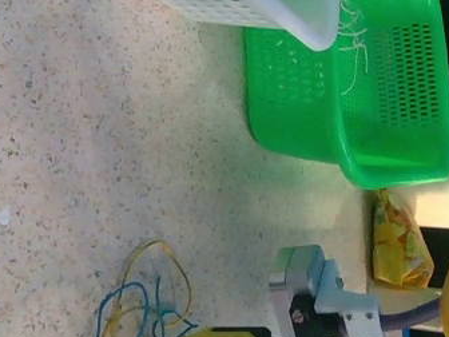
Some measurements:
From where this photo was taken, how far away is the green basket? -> 66.5 cm
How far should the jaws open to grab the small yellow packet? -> 5.5 cm
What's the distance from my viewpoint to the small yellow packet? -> 59.7 cm
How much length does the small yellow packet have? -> 10.4 cm
